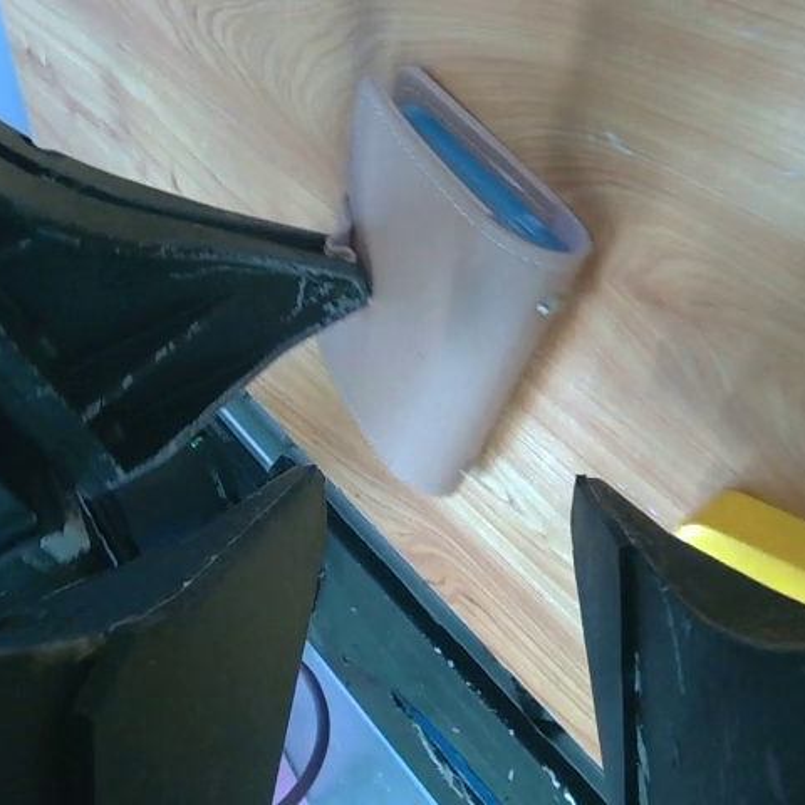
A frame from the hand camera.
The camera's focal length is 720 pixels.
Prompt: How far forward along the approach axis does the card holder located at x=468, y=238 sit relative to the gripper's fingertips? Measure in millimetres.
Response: 60 mm.

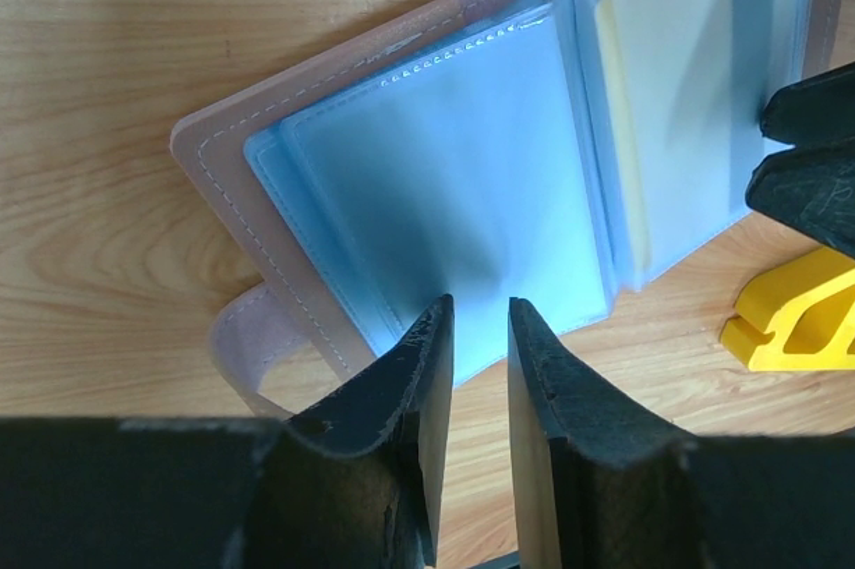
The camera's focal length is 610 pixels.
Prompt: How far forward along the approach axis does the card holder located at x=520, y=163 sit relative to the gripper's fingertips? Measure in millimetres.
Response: 18 mm.

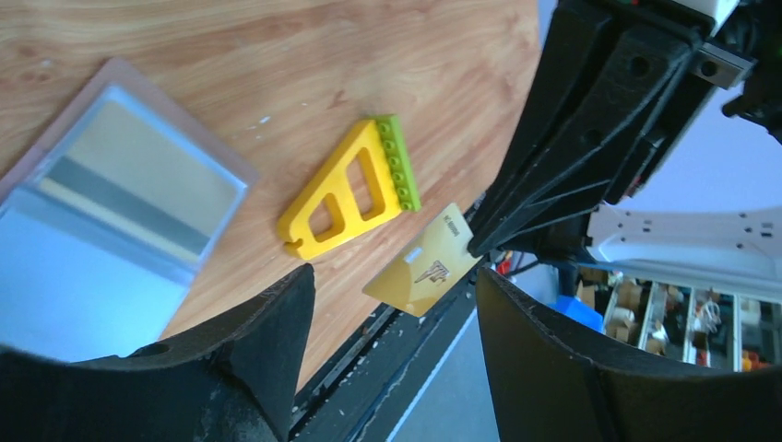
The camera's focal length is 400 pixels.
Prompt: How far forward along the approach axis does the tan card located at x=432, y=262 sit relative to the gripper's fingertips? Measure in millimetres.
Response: 26 mm.

